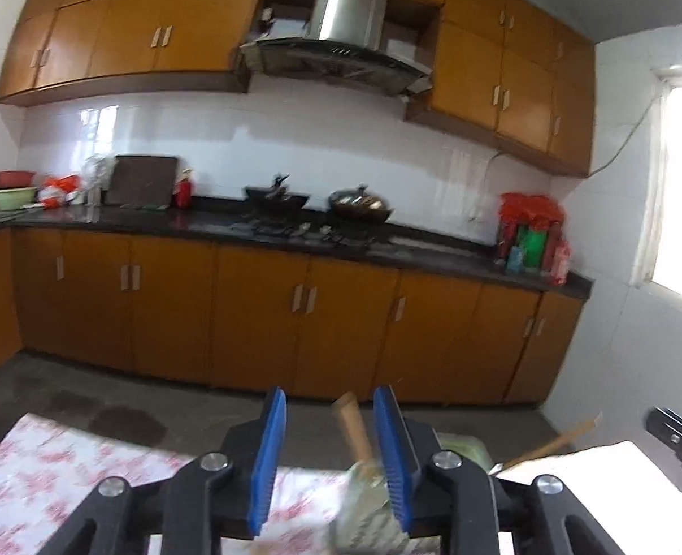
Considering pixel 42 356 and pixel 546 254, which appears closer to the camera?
pixel 42 356

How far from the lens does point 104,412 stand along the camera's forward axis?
1152mm

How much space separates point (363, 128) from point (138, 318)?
150.2cm

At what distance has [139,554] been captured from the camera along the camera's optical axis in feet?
0.16

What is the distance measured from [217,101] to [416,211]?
4.244ft

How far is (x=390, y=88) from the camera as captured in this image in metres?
1.67

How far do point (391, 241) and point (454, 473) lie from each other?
5.860ft

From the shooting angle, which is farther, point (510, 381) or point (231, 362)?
point (510, 381)

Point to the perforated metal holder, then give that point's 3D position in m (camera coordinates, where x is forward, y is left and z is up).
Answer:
(365, 514), at (0.263, -0.025, -0.214)

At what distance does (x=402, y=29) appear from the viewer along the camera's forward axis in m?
1.68

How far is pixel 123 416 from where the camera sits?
1.18 meters

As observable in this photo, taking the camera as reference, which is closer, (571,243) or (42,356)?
(42,356)

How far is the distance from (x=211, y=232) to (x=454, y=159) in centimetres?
143.9

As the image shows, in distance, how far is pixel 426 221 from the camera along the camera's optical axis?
1.99m

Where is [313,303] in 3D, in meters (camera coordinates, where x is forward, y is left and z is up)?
(1.428, 0.114, -0.106)

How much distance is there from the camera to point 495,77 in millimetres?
1468

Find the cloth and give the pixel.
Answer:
[21, 508]

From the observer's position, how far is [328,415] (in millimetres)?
1518

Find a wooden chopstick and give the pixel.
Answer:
(353, 431)

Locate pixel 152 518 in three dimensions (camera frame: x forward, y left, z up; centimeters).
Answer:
(5.7, 4.4, -5.5)
